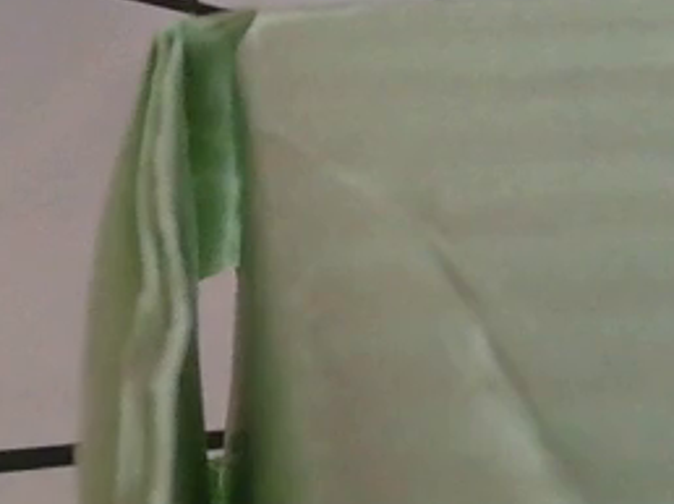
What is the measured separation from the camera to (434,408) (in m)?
0.075

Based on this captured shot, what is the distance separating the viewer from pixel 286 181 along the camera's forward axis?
0.088 m

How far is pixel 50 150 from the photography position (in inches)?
7.84

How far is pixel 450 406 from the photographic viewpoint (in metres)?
0.075

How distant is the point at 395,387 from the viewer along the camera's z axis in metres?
0.075

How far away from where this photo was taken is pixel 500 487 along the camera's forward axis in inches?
2.82

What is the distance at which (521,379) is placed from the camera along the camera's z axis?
7.9cm

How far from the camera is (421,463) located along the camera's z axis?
7.2cm

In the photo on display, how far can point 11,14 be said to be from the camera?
0.665 ft
